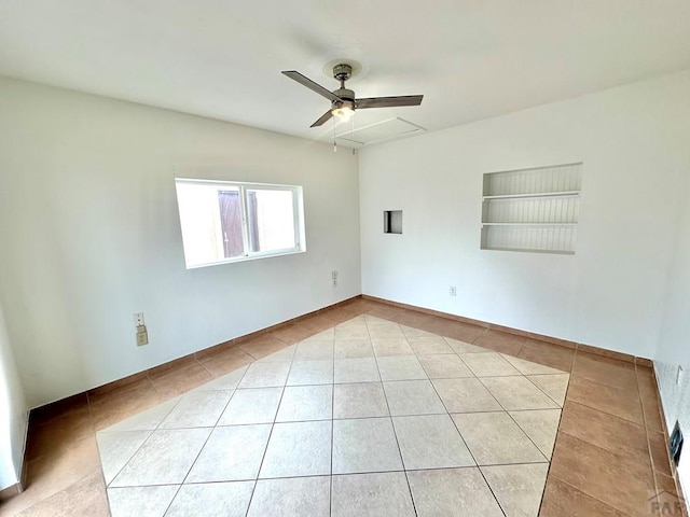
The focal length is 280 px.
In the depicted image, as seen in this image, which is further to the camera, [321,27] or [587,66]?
[587,66]

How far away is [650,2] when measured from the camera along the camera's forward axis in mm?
1365

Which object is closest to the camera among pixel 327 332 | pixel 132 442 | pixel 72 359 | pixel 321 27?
pixel 321 27

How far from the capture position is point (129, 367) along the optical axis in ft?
8.02

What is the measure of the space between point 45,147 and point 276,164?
1896 millimetres

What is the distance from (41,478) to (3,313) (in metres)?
1.08

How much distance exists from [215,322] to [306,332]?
104cm

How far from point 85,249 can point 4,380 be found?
38.5 inches

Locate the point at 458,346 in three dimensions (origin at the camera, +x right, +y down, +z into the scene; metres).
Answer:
(1.19, 0.92, 2.95)

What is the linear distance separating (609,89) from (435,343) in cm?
272

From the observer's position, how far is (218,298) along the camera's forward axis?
2.96m

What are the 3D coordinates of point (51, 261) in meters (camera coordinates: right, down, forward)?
(-2.12, 0.02, 2.04)

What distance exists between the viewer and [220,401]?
2.18 metres

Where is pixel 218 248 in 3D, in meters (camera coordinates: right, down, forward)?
(-1.35, -0.11, 3.01)

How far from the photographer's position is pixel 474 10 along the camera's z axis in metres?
1.41

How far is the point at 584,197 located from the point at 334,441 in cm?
293

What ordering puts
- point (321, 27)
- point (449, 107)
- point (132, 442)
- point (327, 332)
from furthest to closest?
point (327, 332)
point (449, 107)
point (132, 442)
point (321, 27)

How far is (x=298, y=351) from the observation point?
2945mm

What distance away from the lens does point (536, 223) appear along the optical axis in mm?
2982

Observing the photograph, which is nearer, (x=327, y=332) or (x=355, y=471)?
(x=355, y=471)

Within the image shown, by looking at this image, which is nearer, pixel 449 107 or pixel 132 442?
pixel 132 442

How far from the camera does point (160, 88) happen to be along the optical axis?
83.0 inches

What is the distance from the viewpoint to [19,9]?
4.21 ft
